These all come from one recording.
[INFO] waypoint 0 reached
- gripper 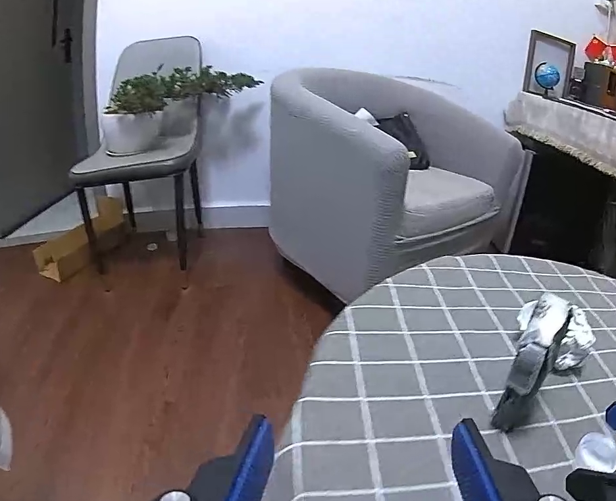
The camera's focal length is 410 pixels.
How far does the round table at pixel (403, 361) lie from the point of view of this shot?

26.2 centimetres

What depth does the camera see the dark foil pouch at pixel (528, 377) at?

17.8 centimetres

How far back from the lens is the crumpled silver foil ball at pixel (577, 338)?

23.4 centimetres

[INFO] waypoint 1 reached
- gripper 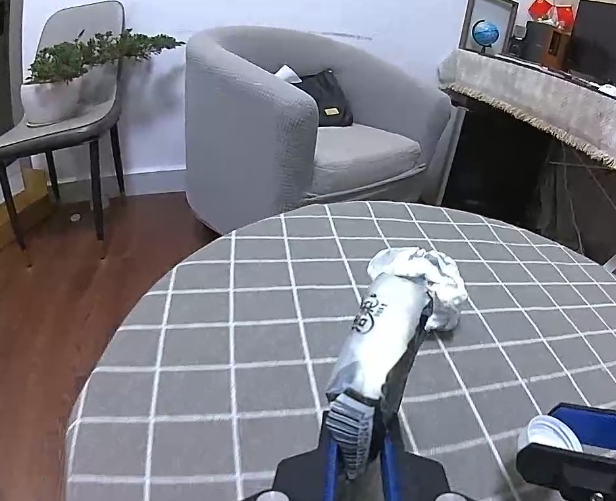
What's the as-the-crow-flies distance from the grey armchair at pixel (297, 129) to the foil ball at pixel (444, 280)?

64.1 centimetres

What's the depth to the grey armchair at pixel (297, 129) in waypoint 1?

80.1 centimetres

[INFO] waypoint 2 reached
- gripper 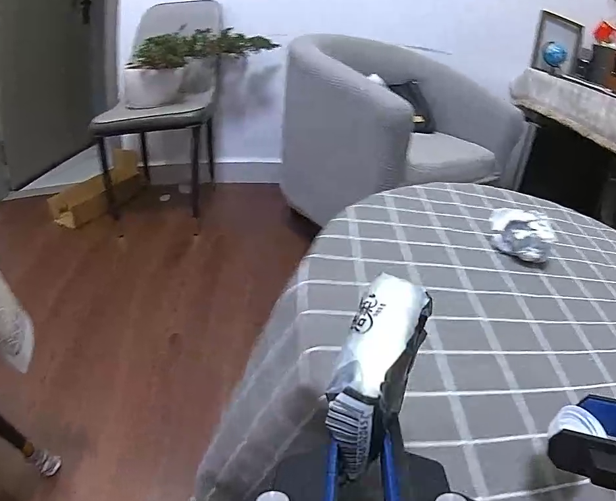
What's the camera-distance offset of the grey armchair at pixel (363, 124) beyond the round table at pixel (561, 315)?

69.1 centimetres

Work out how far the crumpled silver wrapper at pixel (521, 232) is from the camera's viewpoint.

31.4 centimetres

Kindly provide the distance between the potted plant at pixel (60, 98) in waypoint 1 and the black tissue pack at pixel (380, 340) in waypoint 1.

132.9 centimetres

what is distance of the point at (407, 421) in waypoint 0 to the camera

21.5 centimetres

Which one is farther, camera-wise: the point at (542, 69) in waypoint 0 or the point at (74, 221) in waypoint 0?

The point at (74, 221) in waypoint 0

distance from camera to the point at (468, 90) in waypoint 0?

151.1 centimetres

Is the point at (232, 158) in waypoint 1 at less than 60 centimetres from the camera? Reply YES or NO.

NO

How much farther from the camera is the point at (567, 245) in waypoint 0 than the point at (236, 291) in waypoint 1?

126.9 centimetres

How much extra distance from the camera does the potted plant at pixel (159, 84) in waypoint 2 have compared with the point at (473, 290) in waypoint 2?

94.7 centimetres

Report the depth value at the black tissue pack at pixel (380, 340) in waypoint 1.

10.4 centimetres

